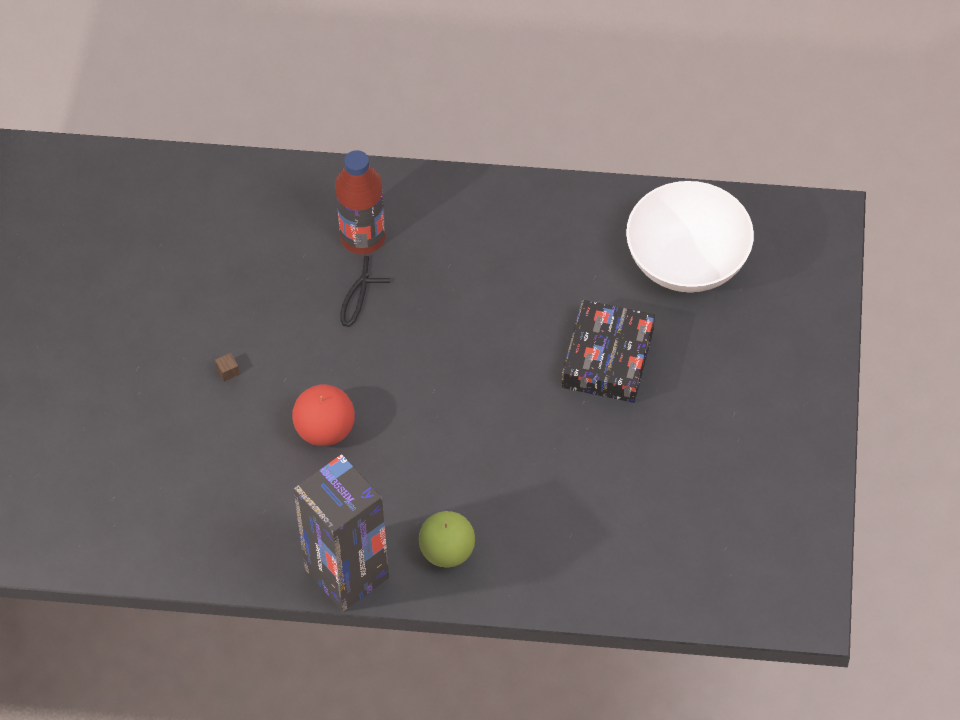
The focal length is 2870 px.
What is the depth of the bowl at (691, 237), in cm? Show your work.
Physical span ≈ 15.2 cm
Edges: (648, 194), (731, 277)
Span in pixels = √((731 − 648)² + (277 − 194)²) = 117 px
Depth = focal length × physical span / span in pixels = 2870 × 15.2 / 117 = 372.9 cm
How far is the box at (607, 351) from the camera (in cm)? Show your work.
Physical span ≈ 11.8 cm
Edges: (596, 394), (619, 307)
Span in pixels = √((619 − 596)² + (394 − 307)²) = 90 px
Depth = focal length × physical span / span in pixels = 2870 × 11.8 / 90 = 376.3 cm
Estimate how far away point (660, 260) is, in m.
3.671
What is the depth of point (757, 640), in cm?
339.5
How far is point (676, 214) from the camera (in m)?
3.690
